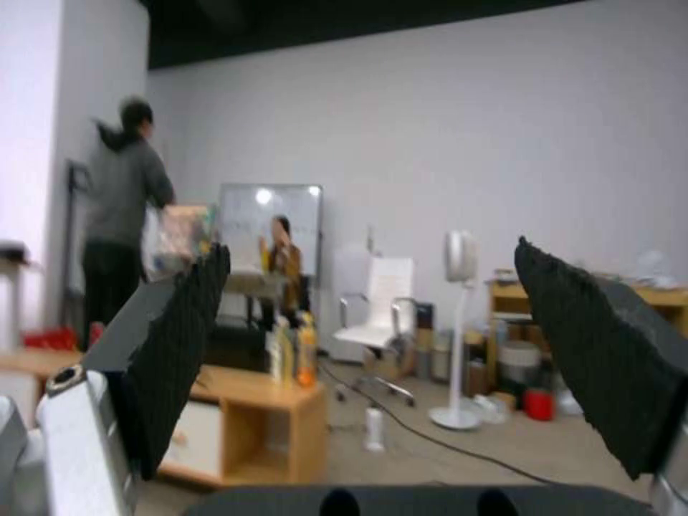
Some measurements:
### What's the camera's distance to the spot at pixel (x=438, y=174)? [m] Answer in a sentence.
In camera coordinates, the spot at pixel (x=438, y=174) has a depth of 4.02m.

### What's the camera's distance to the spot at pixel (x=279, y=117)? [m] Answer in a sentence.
In camera coordinates, the spot at pixel (x=279, y=117) has a depth of 4.65m.

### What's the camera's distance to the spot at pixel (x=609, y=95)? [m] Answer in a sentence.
In camera coordinates, the spot at pixel (x=609, y=95) has a depth of 3.60m.

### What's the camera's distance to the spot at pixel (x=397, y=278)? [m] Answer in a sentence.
In camera coordinates, the spot at pixel (x=397, y=278) has a depth of 2.95m.

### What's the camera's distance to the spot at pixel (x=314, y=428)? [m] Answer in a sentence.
In camera coordinates, the spot at pixel (x=314, y=428) has a depth of 1.29m.

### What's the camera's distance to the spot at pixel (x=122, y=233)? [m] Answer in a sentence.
In camera coordinates, the spot at pixel (x=122, y=233) has a depth of 2.25m.

